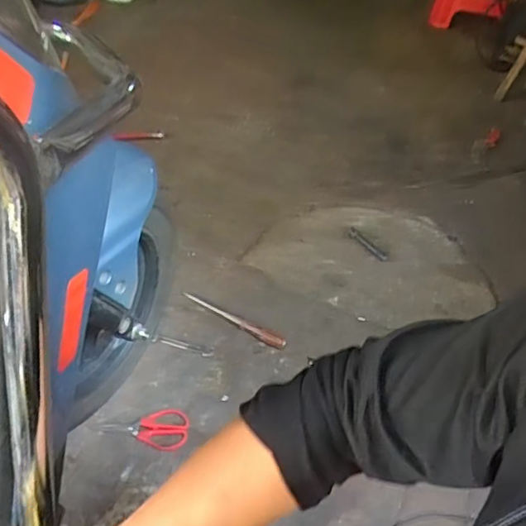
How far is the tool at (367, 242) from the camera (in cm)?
138.0
